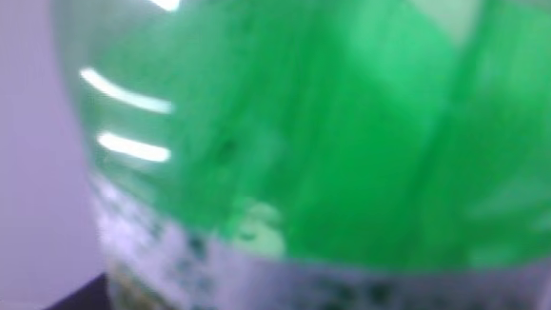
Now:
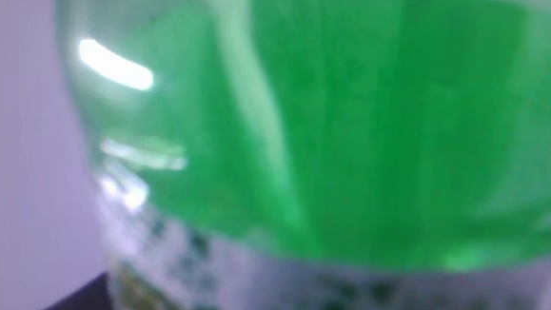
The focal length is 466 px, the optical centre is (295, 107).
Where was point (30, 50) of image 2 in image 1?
out of view
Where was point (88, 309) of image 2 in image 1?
on the gripper
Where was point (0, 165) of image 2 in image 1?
out of view
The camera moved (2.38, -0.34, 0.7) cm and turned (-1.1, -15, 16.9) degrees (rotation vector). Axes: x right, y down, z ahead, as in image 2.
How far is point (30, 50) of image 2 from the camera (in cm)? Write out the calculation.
In image 1: out of view, so can't triangulate
Depth ~ 38.0 cm
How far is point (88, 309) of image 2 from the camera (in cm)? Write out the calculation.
In image 1: it moves with the camera, so can't triangulate
Depth ~ 7.0 cm
